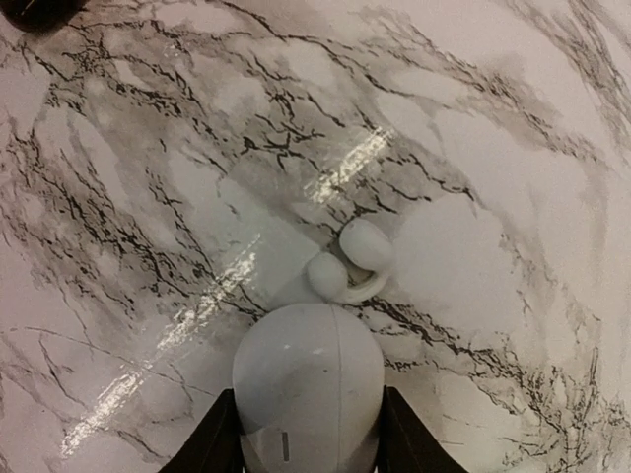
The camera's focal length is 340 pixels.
Estimate the distance between the camera and the surface at column 42, row 170. 10.2 cm
How far is the surface at column 331, row 157 from where the picture was taken? 10.7 cm
For the log: distance between the surface at column 434, row 93 and the surface at column 245, row 407? 11.6 cm
How far away from the viewer does the surface at column 245, row 407 sit? 7.7 cm
Tell me how far into the scene the surface at column 389, row 94 sits, measured from the camera. 10.7 cm
